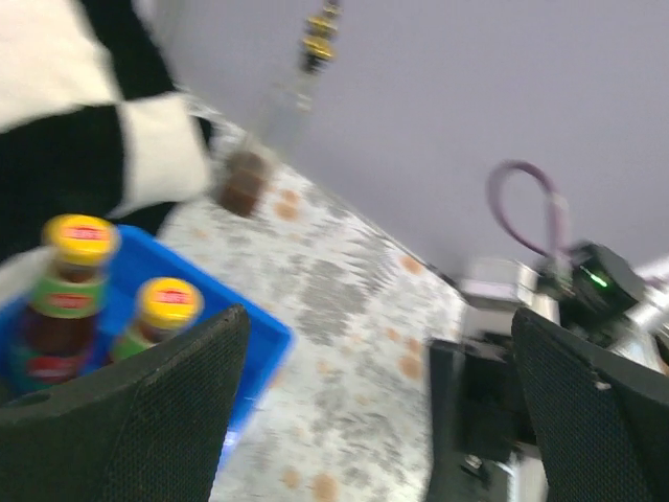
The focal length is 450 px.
the sauce bottle at (58,328) along-axis offset from fingertips: 0.075 meters
tool tip to the tray at (143,260): 0.380 meters
the sauce bottle at (58,328) offset from gripper (L/R): left by 0.224 meters
